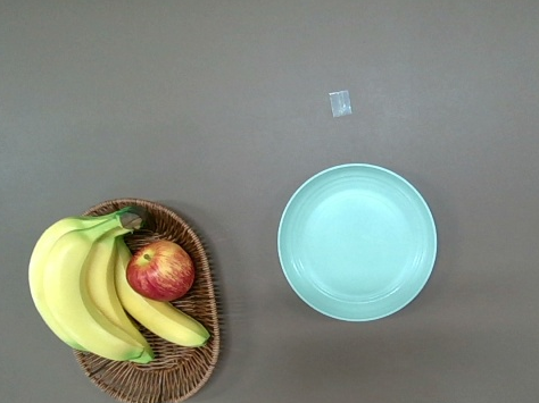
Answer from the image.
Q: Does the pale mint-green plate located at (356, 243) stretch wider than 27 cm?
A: No.
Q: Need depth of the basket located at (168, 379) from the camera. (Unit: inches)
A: It's 23.4 in away.
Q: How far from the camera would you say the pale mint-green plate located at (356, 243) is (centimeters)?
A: The depth is 56.6 cm.
